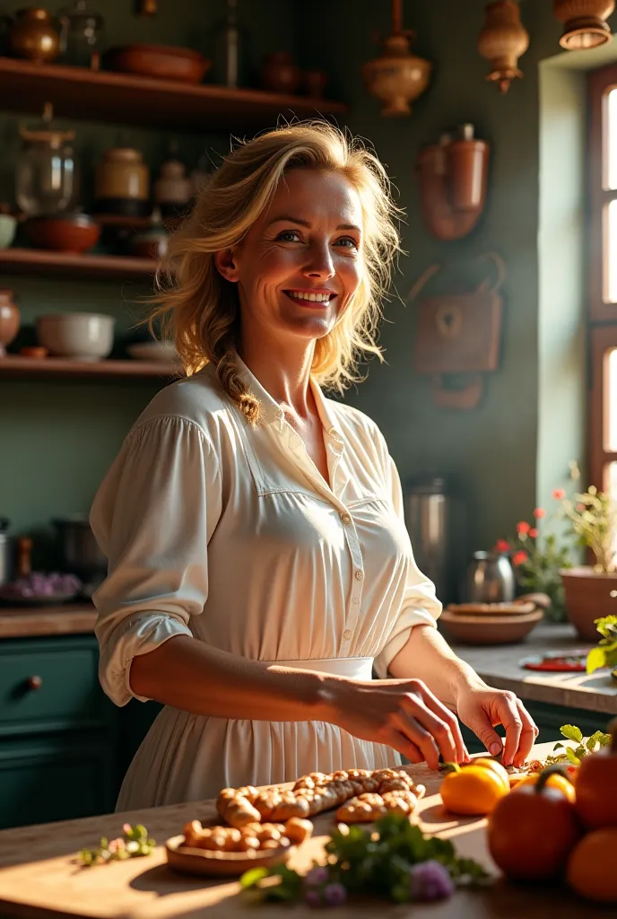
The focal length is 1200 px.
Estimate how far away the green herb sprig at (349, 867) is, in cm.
104.3
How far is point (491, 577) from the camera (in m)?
3.137
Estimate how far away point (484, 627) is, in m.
2.930
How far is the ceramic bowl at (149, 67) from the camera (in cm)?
375.2
